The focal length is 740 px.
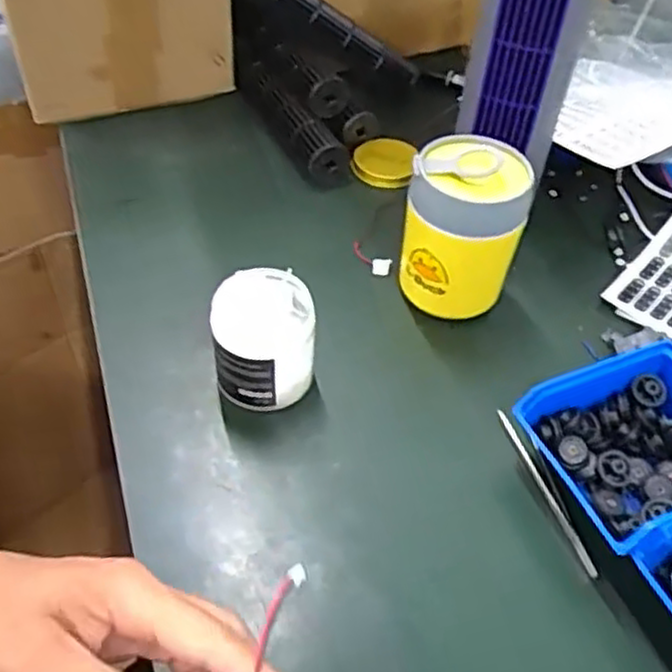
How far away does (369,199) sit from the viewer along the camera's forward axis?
74.9 cm

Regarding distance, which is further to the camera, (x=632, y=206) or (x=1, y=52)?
(x=1, y=52)

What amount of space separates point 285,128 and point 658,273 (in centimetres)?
40.5

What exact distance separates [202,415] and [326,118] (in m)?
0.381

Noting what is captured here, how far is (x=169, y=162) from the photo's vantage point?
0.771 meters

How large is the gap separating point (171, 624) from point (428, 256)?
36.3 centimetres

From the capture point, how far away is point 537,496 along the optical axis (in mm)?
527

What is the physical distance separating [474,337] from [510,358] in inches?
1.47

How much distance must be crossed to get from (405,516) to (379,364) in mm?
139

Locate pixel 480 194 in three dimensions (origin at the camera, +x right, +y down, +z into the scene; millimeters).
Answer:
(108, -106, 550)

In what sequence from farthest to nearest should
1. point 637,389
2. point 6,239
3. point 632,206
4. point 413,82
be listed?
1. point 6,239
2. point 413,82
3. point 632,206
4. point 637,389

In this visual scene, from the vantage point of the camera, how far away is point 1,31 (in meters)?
1.113

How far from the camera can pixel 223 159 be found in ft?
2.541

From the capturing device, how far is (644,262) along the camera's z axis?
0.698 m

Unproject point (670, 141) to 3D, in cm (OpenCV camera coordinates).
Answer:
(32.0, -18.6, 70.3)

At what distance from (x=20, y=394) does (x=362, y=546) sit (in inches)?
31.46

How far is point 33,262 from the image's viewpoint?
39.17 inches

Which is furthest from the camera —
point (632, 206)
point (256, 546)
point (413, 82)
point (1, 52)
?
point (1, 52)

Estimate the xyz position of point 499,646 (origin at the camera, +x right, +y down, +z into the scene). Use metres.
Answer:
(0.100, 0.190, 0.461)

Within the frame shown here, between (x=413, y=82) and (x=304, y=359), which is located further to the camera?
(x=413, y=82)

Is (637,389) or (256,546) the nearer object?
(256,546)

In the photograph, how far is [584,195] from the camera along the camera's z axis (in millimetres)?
763

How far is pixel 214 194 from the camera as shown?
0.737 metres
